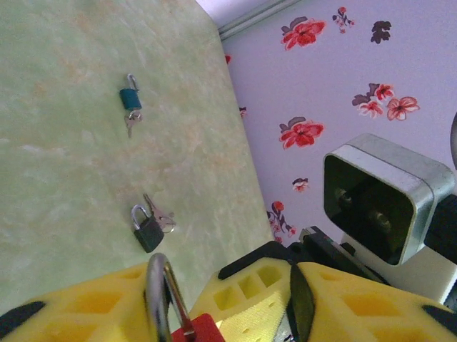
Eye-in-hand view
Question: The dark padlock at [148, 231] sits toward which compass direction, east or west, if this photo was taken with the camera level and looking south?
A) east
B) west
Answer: A)

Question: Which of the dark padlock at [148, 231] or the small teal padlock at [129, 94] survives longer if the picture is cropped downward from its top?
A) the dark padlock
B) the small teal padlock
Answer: A)

